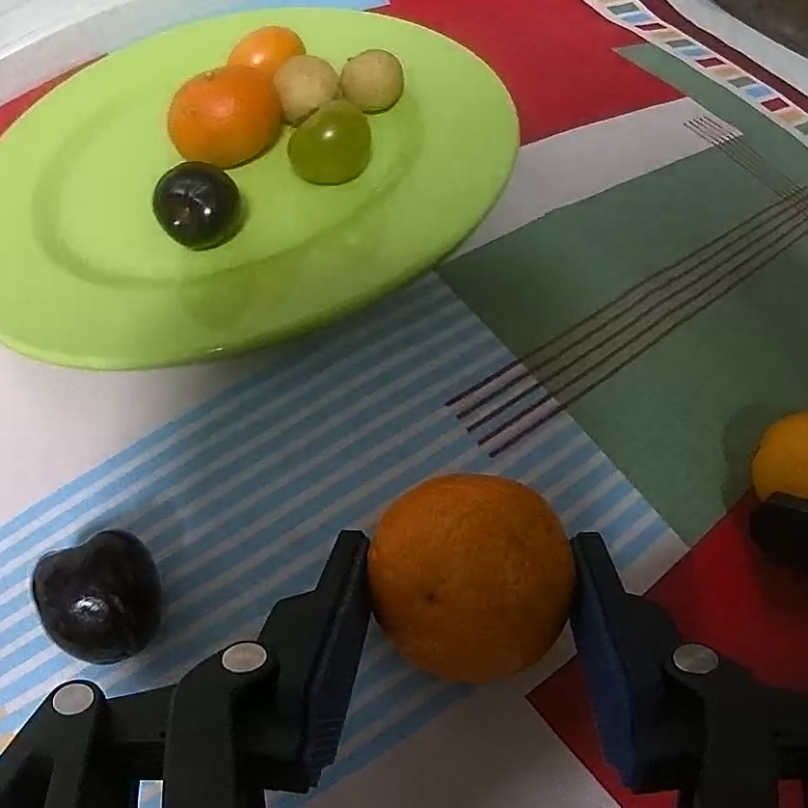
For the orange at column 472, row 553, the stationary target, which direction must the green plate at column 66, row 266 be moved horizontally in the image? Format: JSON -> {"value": "right"}
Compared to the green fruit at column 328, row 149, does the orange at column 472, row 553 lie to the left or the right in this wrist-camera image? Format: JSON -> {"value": "right"}
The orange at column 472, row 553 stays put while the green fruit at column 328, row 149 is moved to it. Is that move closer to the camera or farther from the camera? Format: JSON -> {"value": "closer"}
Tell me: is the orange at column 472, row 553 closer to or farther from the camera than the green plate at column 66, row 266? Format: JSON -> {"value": "closer"}
